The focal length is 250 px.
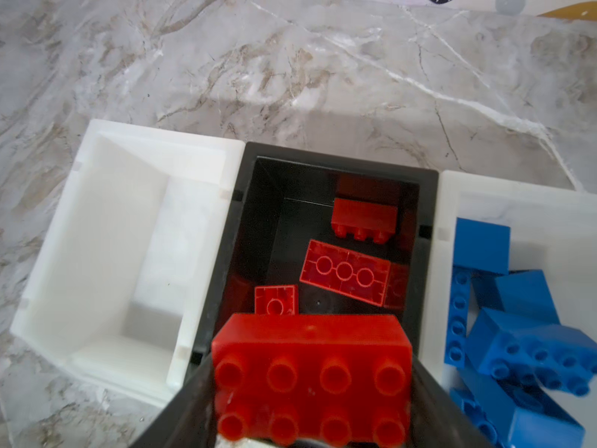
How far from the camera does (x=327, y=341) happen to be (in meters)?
0.076

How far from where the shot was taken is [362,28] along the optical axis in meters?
0.258

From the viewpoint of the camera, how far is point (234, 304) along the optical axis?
0.164m

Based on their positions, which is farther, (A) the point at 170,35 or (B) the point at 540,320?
(A) the point at 170,35

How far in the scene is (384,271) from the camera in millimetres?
183

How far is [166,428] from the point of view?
0.063 m

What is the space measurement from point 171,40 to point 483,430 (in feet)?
1.450

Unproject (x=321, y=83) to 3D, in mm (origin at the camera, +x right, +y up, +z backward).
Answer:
(24, 134, -252)

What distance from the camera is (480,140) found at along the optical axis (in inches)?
8.45

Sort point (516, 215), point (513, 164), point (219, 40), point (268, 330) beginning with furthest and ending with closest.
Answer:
1. point (219, 40)
2. point (513, 164)
3. point (516, 215)
4. point (268, 330)

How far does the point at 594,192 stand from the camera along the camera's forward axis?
191 millimetres

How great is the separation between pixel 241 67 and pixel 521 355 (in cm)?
32.6

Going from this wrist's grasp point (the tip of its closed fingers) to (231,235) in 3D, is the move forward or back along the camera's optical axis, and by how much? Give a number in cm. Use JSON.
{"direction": "forward", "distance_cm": 5.8}

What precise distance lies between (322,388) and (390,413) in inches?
0.84

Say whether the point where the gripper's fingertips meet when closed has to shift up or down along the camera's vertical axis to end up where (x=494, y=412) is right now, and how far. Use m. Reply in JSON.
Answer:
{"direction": "down", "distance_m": 0.049}

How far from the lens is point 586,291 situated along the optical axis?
0.178 m

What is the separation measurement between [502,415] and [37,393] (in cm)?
36.8

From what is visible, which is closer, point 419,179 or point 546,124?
point 419,179

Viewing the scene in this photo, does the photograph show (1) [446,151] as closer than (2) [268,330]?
No

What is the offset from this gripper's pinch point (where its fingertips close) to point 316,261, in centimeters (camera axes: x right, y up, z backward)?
(1.0, 2.2, -9.8)

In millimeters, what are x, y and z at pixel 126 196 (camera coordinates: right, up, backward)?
(-143, 22, -217)

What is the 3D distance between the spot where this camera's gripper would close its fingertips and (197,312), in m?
0.082

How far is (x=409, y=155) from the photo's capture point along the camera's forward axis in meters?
0.223

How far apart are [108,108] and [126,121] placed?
3.1 cm

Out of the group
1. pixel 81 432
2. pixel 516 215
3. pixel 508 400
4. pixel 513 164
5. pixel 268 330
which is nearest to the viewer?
pixel 268 330

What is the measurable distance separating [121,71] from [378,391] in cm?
38.4

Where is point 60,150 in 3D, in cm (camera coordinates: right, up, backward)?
(-26.3, 7.7, -29.1)
